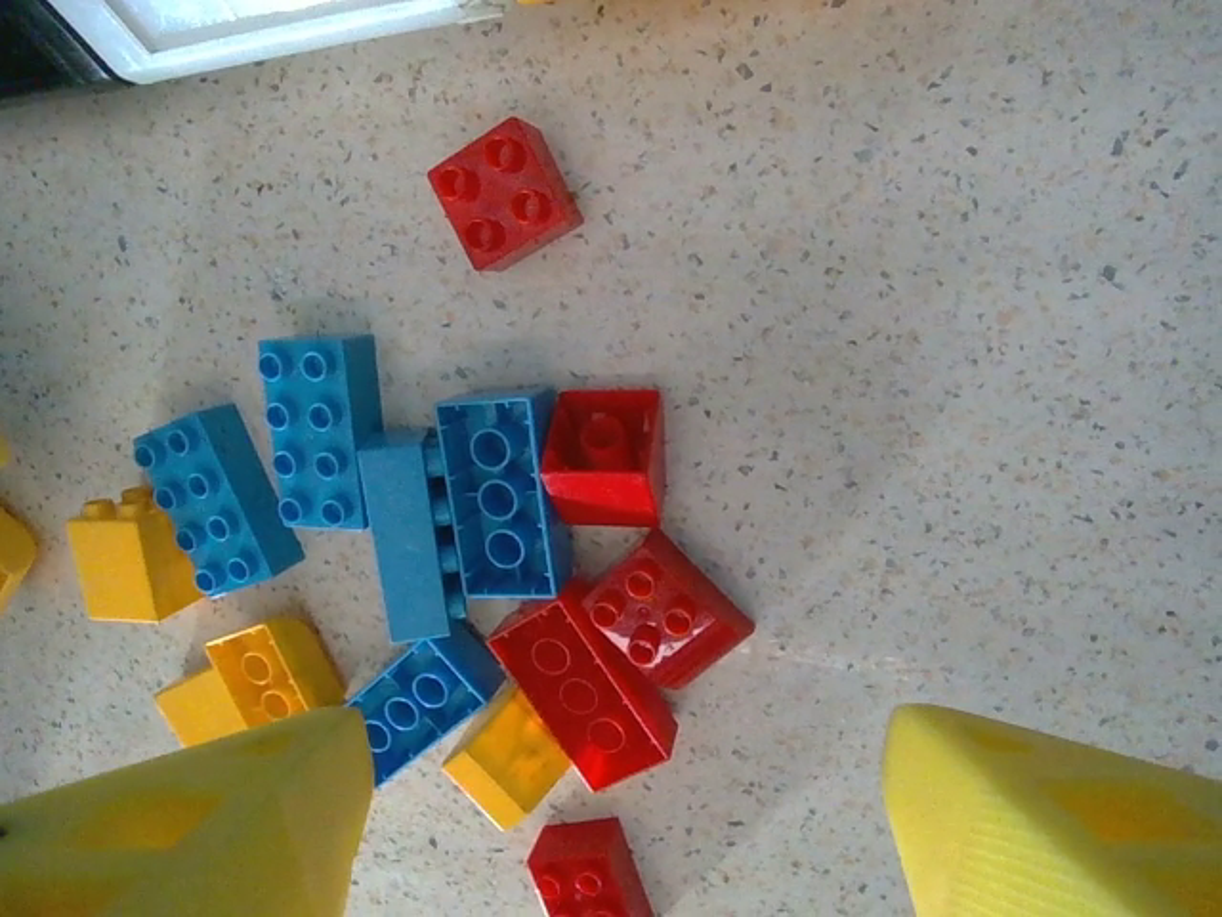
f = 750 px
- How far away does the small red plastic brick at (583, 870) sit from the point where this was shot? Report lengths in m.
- 0.260 m
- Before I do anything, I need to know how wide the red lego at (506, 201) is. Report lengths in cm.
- 3.3 cm
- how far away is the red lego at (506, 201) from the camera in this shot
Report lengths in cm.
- 20.7 cm
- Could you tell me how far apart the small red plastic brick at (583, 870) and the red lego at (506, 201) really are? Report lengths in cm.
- 22.2 cm
